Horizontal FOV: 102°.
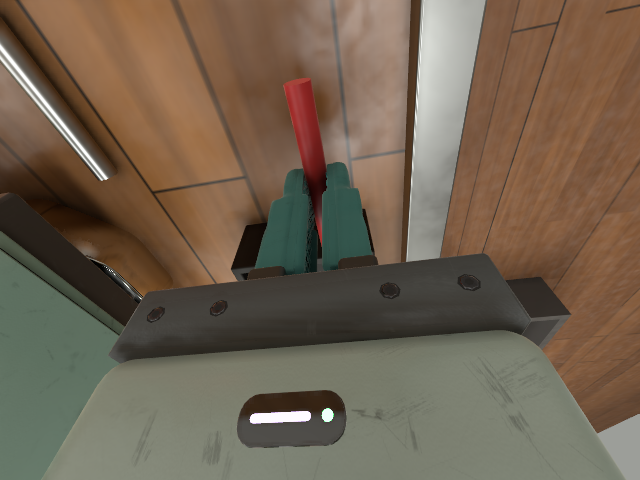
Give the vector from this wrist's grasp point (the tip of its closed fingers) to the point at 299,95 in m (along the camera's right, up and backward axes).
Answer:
(-0.009, 0.030, 0.042)

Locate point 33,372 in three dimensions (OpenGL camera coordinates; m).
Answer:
(-0.185, -0.086, -0.168)

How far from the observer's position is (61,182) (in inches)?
9.06

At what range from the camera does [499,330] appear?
5.2 cm

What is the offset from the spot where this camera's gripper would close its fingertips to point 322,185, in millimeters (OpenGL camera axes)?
(1, -2, 14)

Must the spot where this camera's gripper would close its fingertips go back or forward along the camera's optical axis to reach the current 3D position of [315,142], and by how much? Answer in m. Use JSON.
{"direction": "back", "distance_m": 0.029}

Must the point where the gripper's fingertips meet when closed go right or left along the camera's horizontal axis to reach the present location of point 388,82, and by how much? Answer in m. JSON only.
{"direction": "right", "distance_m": 0.047}

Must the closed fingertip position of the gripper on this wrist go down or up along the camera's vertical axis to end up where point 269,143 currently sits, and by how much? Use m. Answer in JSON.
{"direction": "up", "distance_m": 0.046}

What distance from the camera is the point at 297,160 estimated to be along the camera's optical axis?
215 mm

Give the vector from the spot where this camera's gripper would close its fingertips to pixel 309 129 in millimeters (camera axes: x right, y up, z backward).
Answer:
(-5, 20, 33)

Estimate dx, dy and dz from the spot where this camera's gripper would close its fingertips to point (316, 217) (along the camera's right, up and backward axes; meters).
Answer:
(-0.002, -0.017, -0.002)

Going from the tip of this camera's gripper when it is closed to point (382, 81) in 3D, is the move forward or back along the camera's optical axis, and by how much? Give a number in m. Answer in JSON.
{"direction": "forward", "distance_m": 0.027}

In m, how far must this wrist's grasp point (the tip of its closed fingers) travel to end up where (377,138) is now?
0.085

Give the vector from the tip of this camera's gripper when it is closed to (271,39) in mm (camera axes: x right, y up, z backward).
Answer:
(-30, 95, -12)

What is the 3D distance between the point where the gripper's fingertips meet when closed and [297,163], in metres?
0.077

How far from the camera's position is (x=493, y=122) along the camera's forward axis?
0.975 metres

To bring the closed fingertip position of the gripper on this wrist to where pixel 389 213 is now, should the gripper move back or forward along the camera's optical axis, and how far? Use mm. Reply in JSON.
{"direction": "forward", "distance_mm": 100}

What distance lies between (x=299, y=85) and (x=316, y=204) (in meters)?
0.058
